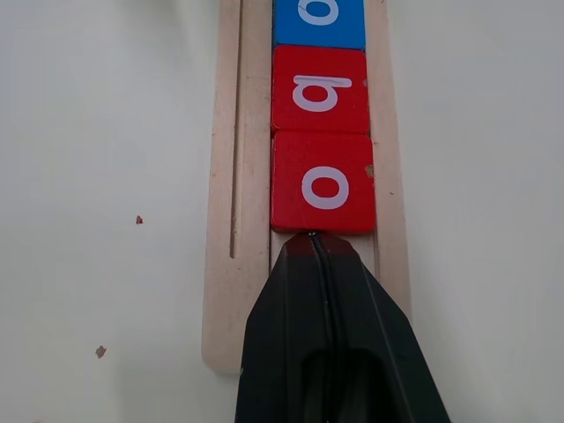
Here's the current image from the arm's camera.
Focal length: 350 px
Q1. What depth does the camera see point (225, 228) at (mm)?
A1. 104 mm from the camera.

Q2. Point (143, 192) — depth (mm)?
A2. 121 mm, roughly.

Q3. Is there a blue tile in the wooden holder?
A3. Yes, at the top

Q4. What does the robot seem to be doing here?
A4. Handling letter tiles in a wooden tray

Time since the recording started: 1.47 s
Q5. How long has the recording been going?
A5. 1.47 s

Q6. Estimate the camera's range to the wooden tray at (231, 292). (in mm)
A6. Approximately 99 mm.

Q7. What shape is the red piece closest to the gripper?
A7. It is roughly square with slightly rounded corners.

